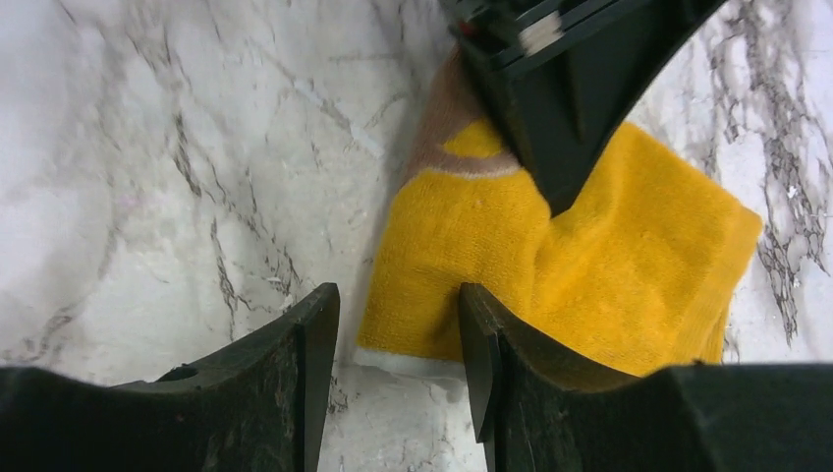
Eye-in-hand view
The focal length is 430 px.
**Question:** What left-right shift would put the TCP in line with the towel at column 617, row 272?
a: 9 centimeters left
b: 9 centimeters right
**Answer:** b

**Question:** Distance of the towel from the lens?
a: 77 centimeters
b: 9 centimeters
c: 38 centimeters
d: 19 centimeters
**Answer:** d

